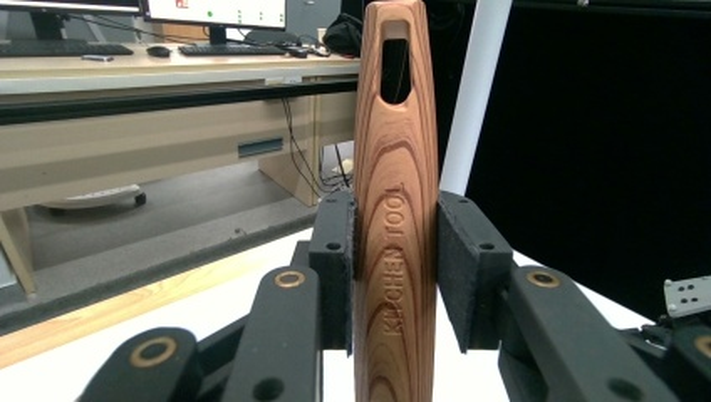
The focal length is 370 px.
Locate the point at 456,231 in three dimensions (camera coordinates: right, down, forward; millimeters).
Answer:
(23, 7, 85)

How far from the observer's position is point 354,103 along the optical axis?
70.57 inches

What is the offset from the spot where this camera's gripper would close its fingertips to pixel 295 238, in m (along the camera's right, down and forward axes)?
(-0.113, 0.057, 0.519)

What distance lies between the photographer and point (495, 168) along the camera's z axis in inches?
51.48

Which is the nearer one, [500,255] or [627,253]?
[500,255]

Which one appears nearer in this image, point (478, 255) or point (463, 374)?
point (478, 255)

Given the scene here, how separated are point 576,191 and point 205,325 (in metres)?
1.12

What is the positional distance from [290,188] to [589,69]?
4.669 feet

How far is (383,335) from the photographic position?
9.5 centimetres

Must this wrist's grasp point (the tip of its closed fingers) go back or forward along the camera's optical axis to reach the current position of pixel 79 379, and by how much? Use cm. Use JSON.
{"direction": "forward", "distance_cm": 24.3}

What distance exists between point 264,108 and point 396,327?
1.53 m

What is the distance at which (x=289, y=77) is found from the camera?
4.917 ft

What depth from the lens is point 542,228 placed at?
1.23 meters

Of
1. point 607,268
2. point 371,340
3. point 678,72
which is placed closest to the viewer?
point 371,340

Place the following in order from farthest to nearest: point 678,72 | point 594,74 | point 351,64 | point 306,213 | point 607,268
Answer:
point 306,213, point 351,64, point 607,268, point 594,74, point 678,72

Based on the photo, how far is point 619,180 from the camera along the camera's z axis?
1.02 meters

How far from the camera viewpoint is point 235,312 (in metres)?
0.45

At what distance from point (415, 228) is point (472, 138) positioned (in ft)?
0.53

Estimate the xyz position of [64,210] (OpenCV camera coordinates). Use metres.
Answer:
(-1.353, 0.041, 1.676)

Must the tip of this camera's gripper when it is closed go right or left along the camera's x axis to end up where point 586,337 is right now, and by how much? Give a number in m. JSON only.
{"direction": "right", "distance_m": 0.026}

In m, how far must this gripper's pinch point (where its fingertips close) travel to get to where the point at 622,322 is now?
0.52

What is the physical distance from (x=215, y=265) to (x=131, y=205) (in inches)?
59.01

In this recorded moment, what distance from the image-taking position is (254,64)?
142.6 cm

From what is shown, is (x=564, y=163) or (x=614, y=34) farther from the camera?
(x=564, y=163)

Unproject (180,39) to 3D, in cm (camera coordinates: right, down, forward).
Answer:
(-83.0, -76.7, 171.0)

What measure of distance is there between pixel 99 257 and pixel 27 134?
0.54 metres

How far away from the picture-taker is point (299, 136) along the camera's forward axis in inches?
66.19
